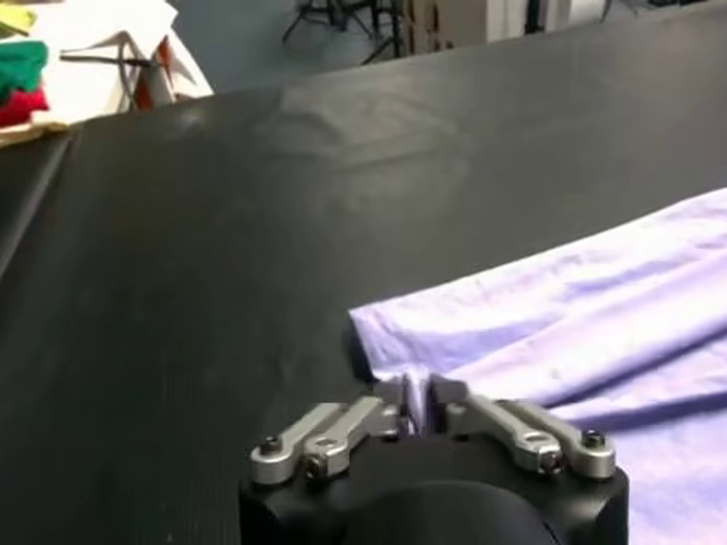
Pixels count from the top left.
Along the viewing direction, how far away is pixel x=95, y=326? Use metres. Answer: About 0.307 m.
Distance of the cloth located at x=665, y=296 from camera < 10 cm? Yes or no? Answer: No.
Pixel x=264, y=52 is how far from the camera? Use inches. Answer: About 116.9 in.
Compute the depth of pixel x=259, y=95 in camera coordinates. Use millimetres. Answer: About 524 mm.
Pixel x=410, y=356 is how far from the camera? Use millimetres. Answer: About 258 mm.
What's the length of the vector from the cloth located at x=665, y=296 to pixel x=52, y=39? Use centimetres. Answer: About 87.8 cm.
